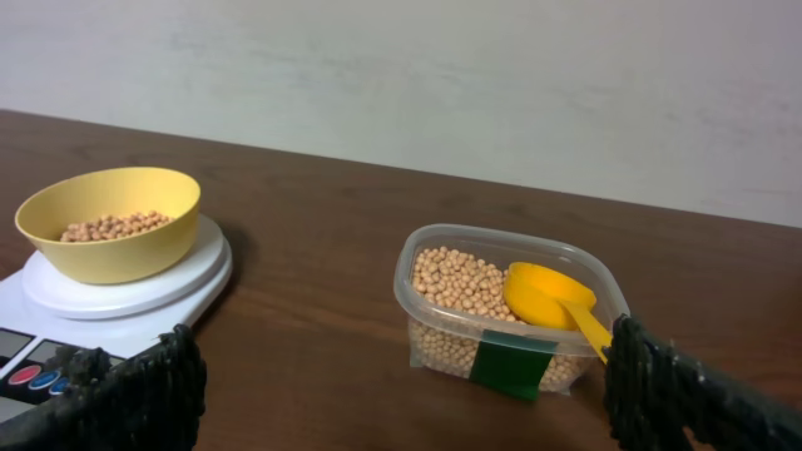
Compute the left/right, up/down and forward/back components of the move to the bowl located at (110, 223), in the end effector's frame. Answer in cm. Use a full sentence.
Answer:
Measured from the fingertips in the gripper's frame, the bowl located at (110, 223) lies 23.5cm to the left, 6.6cm down and 22.5cm forward.
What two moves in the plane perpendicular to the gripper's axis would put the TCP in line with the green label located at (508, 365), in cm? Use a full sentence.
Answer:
The in-plane displacement from the gripper axis to the green label located at (508, 365) amounts to 7.3cm to the right and 12.5cm down.
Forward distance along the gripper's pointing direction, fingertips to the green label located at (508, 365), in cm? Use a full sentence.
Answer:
The approach depth from the fingertips to the green label located at (508, 365) is about 13.4cm.
